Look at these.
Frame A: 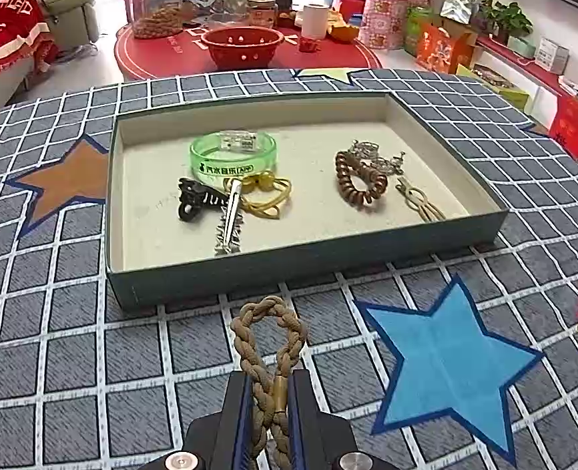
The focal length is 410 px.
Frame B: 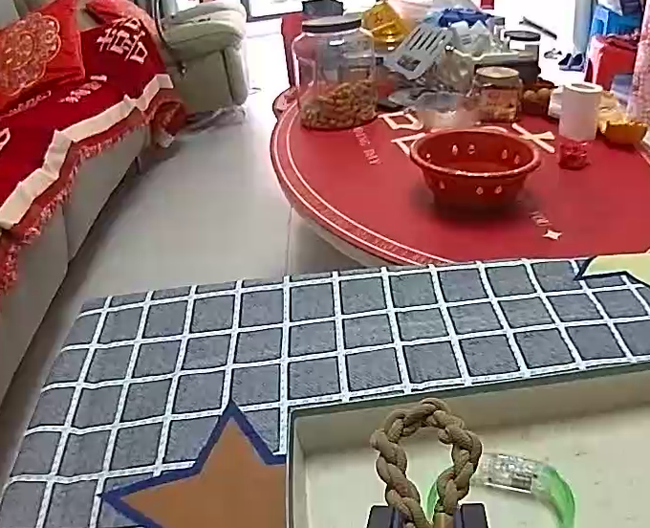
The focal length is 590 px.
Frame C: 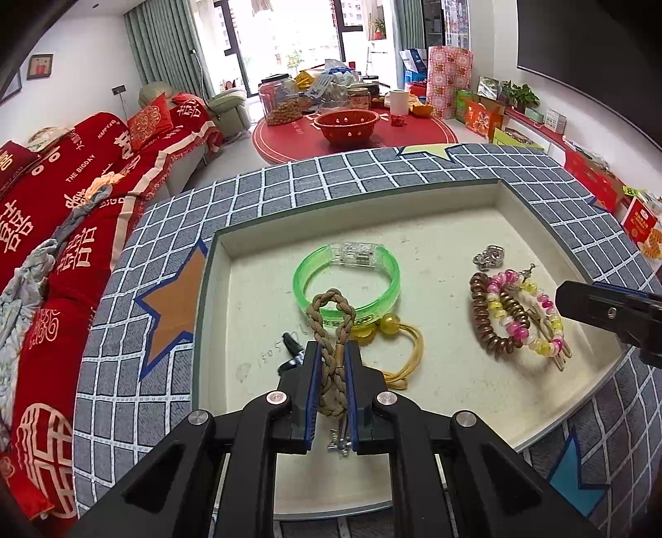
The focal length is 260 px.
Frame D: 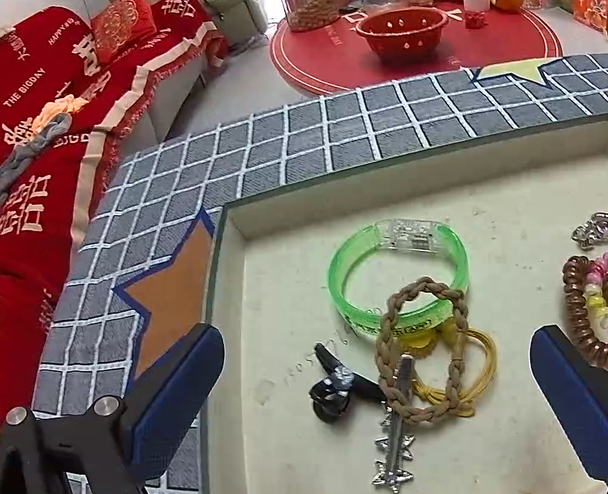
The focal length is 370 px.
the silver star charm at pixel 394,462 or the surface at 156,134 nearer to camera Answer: silver star charm at pixel 394,462
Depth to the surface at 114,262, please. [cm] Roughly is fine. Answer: 31
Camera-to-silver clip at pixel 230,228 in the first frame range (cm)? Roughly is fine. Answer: 29
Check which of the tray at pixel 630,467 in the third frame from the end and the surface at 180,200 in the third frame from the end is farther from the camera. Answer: surface at 180,200 in the third frame from the end
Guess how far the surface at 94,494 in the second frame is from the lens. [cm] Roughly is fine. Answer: 32
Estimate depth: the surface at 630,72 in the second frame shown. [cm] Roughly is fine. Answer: 238
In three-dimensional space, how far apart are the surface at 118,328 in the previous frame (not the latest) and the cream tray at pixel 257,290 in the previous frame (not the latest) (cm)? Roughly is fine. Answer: 17
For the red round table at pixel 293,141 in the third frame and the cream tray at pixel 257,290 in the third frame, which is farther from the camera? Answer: red round table
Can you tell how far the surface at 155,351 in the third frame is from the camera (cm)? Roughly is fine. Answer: 18
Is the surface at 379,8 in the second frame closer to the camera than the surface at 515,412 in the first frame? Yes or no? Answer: No
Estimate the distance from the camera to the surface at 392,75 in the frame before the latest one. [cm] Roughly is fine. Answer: 253
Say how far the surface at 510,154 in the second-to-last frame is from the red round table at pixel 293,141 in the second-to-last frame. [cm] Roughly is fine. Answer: 62
